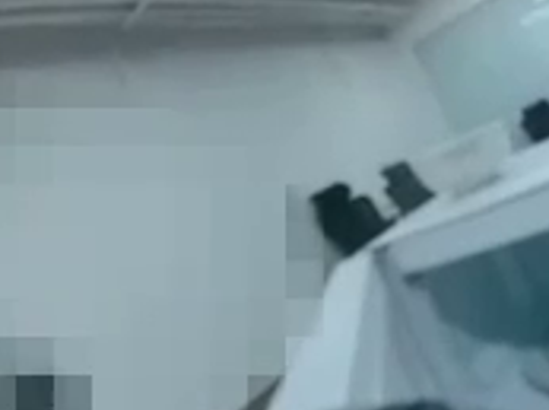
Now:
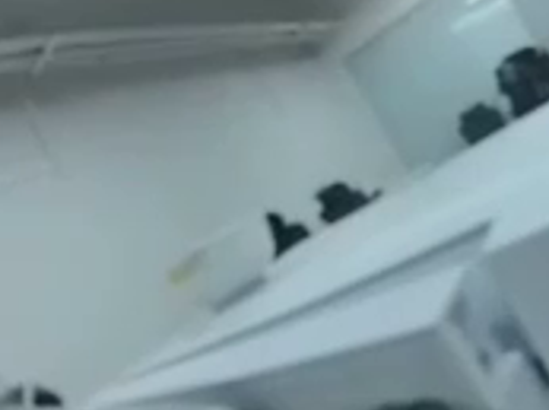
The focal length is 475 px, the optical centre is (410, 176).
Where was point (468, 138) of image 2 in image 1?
[535, 130]
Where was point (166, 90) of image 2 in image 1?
[244, 57]
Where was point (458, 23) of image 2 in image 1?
[527, 18]
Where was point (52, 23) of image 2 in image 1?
out of view
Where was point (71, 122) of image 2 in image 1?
[153, 78]
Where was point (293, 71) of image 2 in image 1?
[364, 51]
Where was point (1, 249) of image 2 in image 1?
[78, 191]
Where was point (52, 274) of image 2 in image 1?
[124, 220]
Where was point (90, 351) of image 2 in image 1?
[154, 297]
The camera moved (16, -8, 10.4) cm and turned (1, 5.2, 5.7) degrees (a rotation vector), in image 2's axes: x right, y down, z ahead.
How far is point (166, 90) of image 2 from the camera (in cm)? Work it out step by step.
In image 1: (244, 57)
Lens distortion: too large to triangulate
Depth ≈ 378.1 cm
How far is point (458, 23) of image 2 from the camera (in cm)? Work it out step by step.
In image 1: (527, 18)
Lens distortion: too large to triangulate
Depth ≈ 510.1 cm
